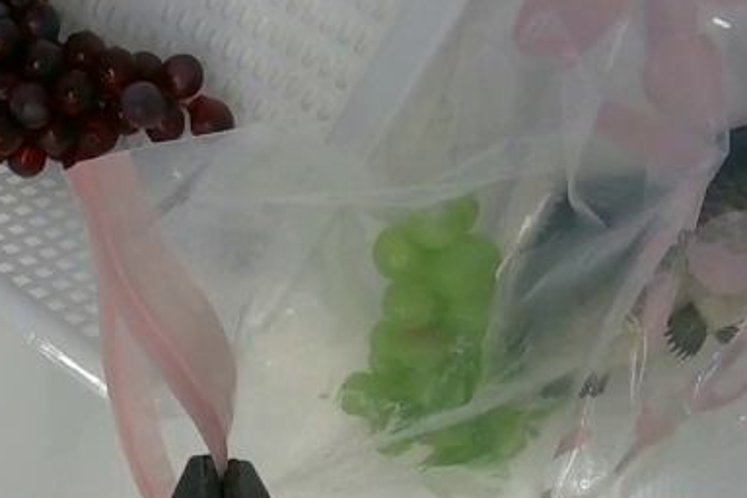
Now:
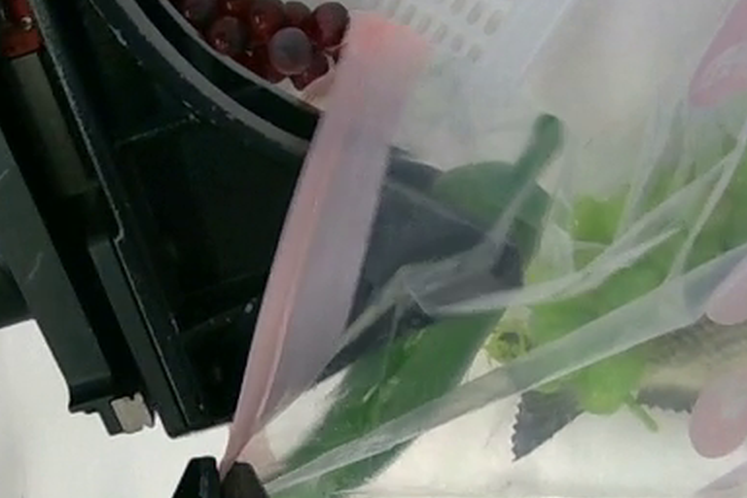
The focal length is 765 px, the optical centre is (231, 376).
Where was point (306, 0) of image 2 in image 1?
[156, 51]
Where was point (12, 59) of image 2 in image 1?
moved
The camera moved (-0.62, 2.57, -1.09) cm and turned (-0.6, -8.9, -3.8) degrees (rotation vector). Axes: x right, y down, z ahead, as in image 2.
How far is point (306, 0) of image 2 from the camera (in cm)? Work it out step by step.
In image 1: (156, 51)
Lens distortion: small
Corrected for the turn = (156, 51) rotated by (0.6, 8.9, 3.8) degrees = (297, 41)
Disparity in y = 41 − 0 = 41 px
Pixels from centre = 41 − 376 = -335 px
Depth = (focal length × move down − pixels from centre × move ahead) ÷ disparity = (765 × 2.57 − (-335) × (-1.09)) ÷ 41 = (1966.05 − 365.15) ÷ 41 = 1600.9 ÷ 41 = 39.0 cm
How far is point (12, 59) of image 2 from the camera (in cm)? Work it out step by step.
In image 1: it moved, so can't triangulate
Estimated depth ≈ 13.3 cm
